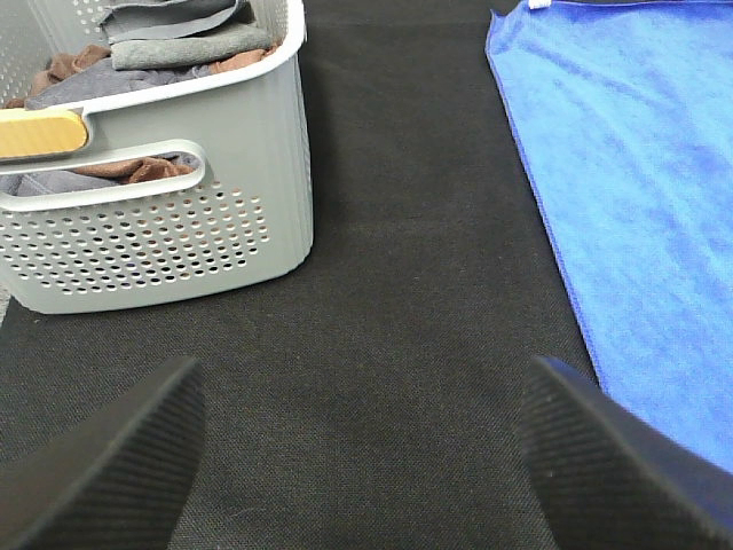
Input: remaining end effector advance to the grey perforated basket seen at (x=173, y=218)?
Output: about 9.7 in
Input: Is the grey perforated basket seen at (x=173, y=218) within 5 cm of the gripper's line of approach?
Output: no
